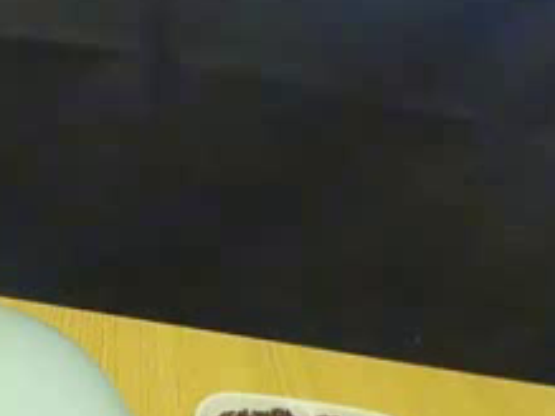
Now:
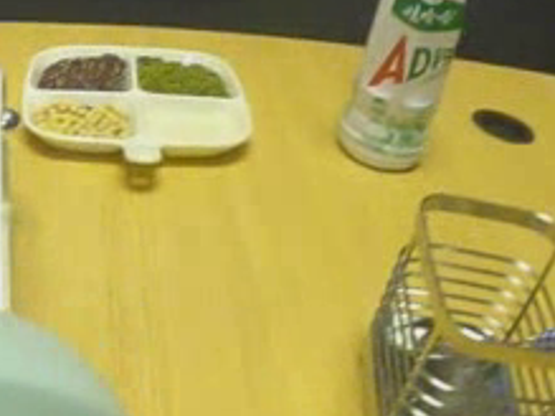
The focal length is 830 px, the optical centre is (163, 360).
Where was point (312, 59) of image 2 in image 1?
[479, 409]
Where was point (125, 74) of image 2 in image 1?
out of view
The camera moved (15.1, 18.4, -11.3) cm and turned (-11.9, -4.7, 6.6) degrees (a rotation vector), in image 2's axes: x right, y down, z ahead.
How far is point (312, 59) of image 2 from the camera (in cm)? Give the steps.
In image 1: (479, 409)
Lens distortion: too large to triangulate
Depth by eye ≈ 71.2 cm
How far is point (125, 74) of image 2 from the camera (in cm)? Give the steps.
In image 1: out of view, so can't triangulate
Depth by eye ≈ 59.1 cm
